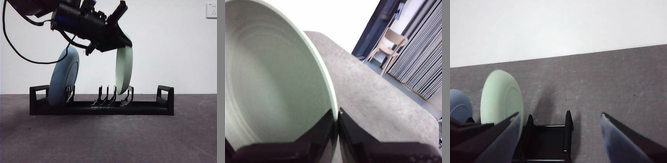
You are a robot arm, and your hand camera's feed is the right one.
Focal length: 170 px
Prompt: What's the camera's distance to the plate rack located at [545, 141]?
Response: 19.8 inches.

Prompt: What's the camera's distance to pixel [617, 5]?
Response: 27.4 inches.

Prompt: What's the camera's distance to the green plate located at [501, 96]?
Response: 14.9 inches.

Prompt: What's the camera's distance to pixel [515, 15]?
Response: 29.7 inches.

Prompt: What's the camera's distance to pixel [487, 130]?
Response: 3.8 inches.

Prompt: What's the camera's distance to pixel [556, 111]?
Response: 23.2 inches.

